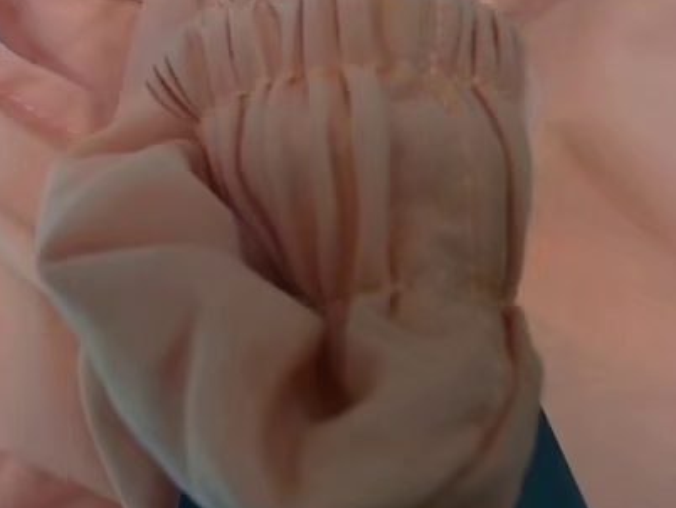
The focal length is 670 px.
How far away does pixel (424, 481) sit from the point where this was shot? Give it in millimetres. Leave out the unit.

71

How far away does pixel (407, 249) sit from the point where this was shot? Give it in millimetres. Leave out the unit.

64

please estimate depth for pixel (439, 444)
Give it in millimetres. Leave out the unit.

71

